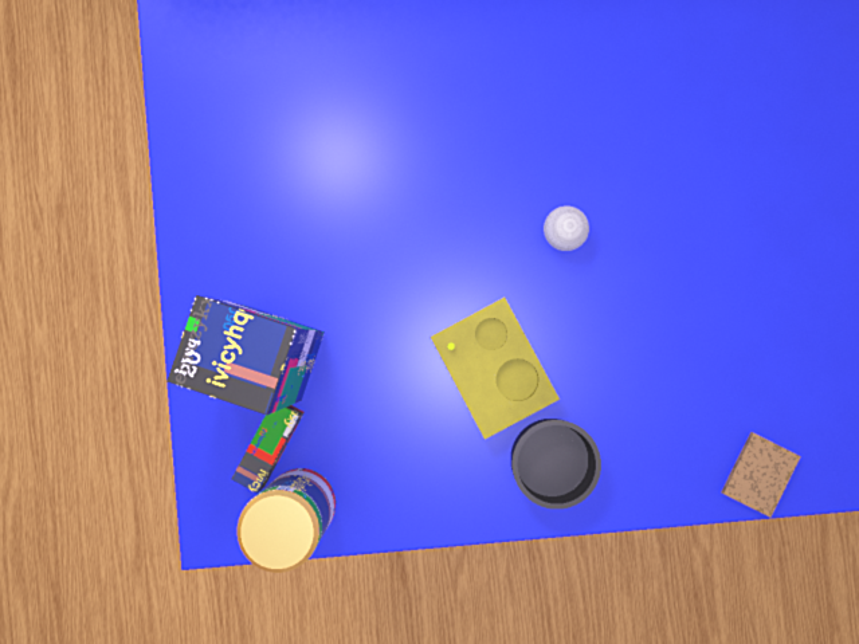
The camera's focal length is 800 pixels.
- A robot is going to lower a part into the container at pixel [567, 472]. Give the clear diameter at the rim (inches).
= 2.8
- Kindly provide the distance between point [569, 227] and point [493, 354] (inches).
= 5.3
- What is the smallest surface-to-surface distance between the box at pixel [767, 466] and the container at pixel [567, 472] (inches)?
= 4.9
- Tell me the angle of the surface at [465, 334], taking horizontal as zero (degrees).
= 0
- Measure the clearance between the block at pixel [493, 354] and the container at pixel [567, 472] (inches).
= 0.4
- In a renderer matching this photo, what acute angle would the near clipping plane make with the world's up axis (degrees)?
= 88
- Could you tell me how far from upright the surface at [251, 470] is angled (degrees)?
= 90
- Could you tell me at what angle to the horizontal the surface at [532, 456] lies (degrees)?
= 0
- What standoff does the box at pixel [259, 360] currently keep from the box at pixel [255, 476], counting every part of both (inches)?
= 0.2
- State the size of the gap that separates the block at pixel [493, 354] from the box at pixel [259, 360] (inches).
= 3.9
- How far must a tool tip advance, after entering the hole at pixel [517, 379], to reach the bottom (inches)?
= 0.3
